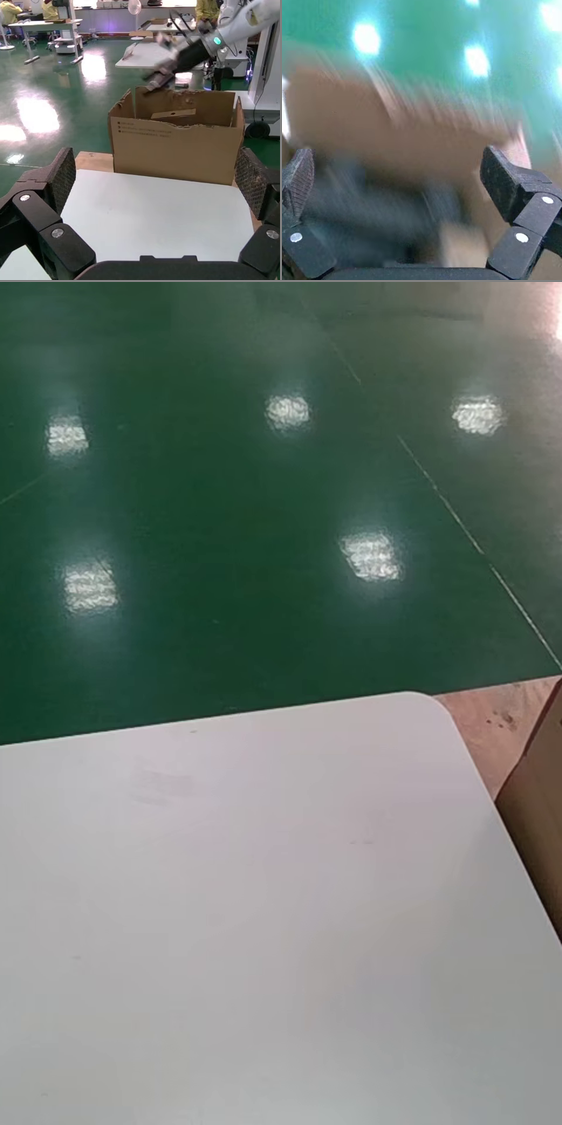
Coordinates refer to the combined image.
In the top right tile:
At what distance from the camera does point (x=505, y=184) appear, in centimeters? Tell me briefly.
Maybe 12.8 cm.

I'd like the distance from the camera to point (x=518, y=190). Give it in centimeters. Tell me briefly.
The camera is 11.8 cm from point (x=518, y=190).

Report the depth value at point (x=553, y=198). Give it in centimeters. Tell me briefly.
Around 10.9 cm.

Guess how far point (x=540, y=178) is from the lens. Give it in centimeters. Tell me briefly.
That's 12.4 cm.

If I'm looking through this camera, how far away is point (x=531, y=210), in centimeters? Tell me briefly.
9.9 cm, roughly.

